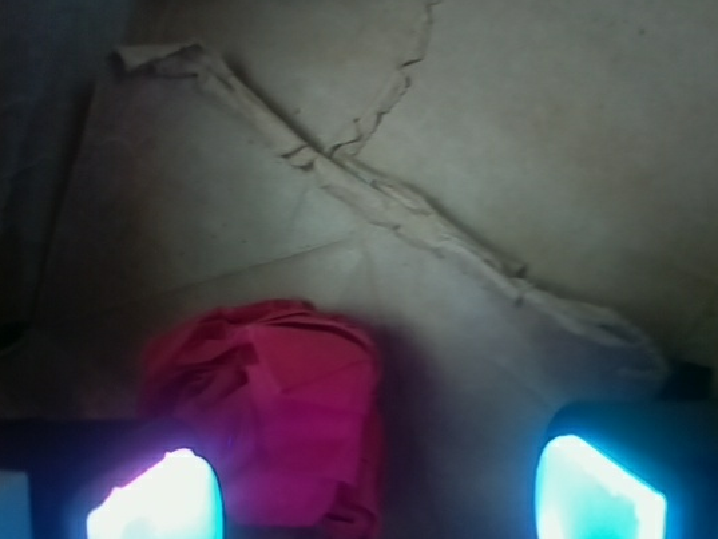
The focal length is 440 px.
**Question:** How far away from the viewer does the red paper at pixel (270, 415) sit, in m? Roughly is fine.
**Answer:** 0.08 metres

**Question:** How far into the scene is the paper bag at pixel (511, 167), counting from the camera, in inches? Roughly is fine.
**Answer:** 4 inches

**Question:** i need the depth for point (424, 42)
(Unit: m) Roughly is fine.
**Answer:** 0.11 metres

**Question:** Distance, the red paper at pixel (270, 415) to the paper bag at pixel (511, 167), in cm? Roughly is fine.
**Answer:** 8 centimetres

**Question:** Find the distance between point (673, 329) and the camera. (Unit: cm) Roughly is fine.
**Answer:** 11 centimetres

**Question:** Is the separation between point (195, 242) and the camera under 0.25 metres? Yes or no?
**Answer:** yes

